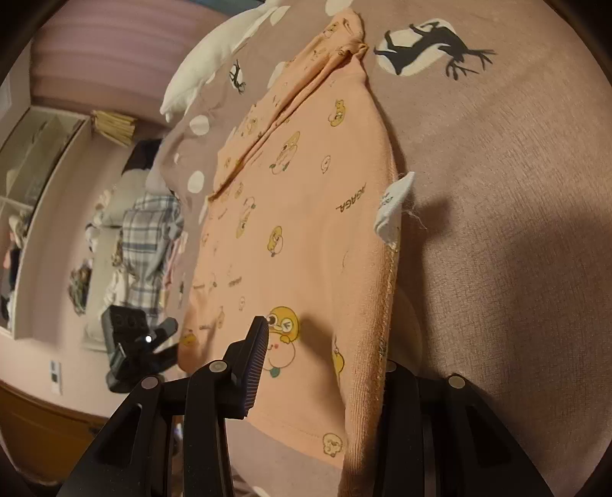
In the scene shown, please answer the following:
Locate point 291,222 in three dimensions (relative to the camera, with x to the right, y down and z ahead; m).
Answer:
(-0.010, -0.029, 0.166)

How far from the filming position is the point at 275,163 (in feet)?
0.72

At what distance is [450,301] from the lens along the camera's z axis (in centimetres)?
7.3

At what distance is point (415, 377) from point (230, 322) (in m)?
0.18

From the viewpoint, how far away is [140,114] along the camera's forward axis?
114.5cm

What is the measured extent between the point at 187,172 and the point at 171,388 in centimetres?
72.8

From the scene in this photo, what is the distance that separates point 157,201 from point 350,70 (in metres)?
1.20

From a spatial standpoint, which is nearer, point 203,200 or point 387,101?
point 387,101

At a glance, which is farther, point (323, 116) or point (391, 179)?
point (323, 116)

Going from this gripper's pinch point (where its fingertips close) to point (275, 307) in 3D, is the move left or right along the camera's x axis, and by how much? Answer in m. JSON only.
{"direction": "left", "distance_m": 0.021}

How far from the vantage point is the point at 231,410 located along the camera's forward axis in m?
0.07

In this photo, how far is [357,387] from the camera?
0.07 meters

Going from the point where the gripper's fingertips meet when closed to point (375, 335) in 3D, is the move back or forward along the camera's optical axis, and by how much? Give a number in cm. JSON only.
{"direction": "back", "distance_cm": 5.5}

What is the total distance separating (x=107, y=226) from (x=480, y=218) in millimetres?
1705

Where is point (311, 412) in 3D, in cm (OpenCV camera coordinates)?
(0.4, 7.9, 10.7)

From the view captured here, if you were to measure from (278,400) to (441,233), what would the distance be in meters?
0.13

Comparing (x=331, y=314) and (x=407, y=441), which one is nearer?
(x=407, y=441)

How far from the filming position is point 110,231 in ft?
3.61

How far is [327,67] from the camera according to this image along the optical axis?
0.566 ft

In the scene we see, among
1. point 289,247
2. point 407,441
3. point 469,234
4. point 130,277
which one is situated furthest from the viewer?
point 130,277

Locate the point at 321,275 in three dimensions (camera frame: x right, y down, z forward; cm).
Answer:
(0.9, 0.7, 12.8)

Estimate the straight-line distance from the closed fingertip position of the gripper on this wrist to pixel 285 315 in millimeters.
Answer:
23

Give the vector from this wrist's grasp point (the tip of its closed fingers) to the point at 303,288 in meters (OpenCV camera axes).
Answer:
(-0.002, -0.021, 0.010)

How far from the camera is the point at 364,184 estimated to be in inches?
4.42

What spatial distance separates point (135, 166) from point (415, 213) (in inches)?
67.55

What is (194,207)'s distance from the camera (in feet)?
2.01

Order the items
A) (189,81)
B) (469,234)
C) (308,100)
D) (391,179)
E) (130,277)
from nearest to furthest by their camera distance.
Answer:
(469,234) < (391,179) < (308,100) < (189,81) < (130,277)
